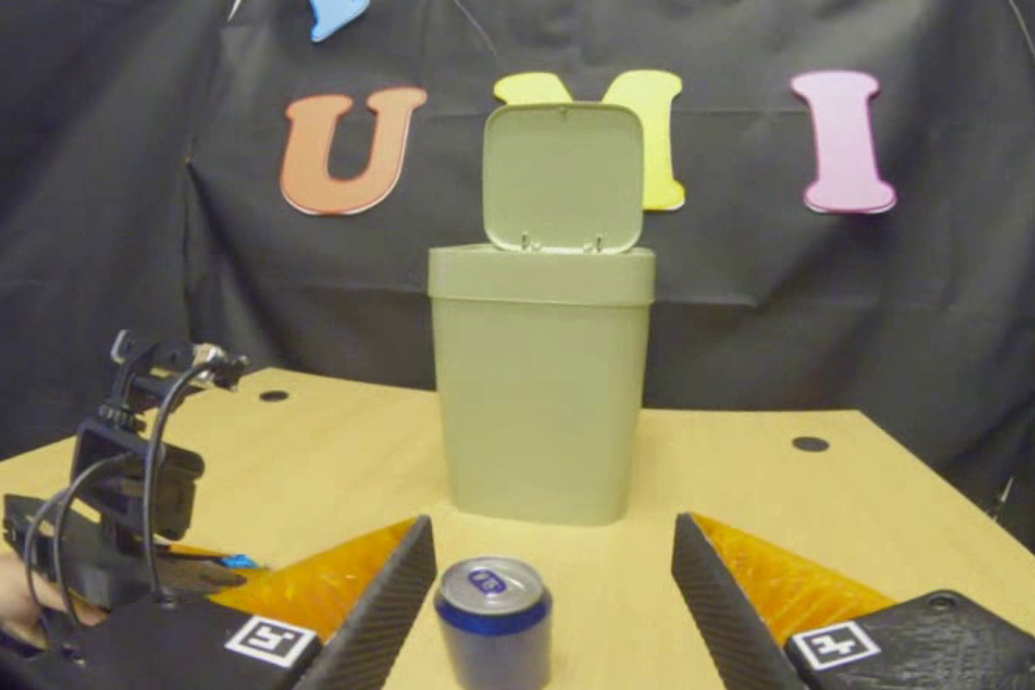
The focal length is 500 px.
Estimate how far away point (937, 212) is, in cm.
66.6
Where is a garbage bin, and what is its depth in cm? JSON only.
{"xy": [540, 386], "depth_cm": 42.7}
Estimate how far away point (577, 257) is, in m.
0.402
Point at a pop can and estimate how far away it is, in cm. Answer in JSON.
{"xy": [493, 625], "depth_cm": 20.0}
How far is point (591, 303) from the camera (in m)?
0.408
